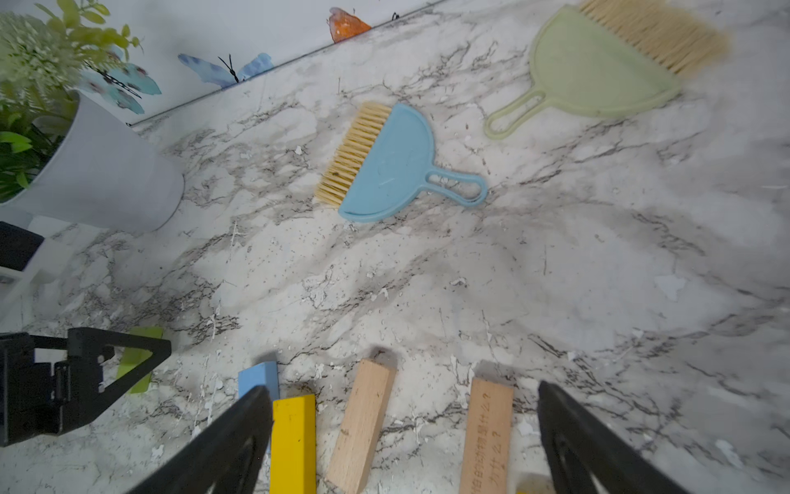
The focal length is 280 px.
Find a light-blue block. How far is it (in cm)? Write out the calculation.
Location: (261, 374)
Endpoints: (238, 383), (277, 380)
Size in pixels = √((277 − 238)² + (383 − 380)²) = 39 px
Actual size ≈ 3.2 cm
Distance from the camera = focal length × actual size / size in pixels = 280 × 3.2 / 39 = 23.0 cm
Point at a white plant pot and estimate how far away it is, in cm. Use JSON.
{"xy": [105, 182], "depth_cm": 27.8}
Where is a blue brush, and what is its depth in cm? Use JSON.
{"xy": [377, 175], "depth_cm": 26.1}
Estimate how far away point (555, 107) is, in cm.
23.0
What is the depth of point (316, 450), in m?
0.21
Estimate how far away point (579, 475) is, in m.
0.08
